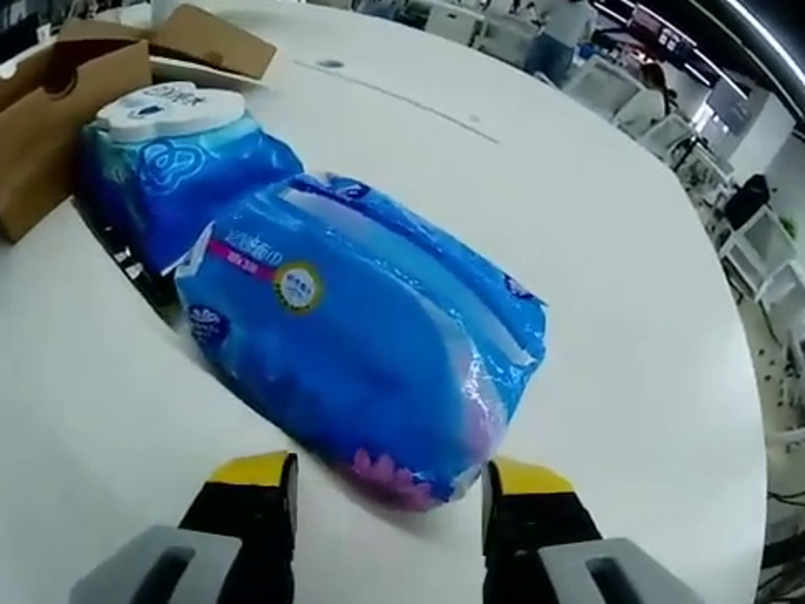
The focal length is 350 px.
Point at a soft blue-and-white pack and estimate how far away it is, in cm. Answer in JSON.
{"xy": [372, 337], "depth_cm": 10.9}
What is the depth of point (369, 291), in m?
0.111
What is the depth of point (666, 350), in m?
0.219
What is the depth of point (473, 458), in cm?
9.8
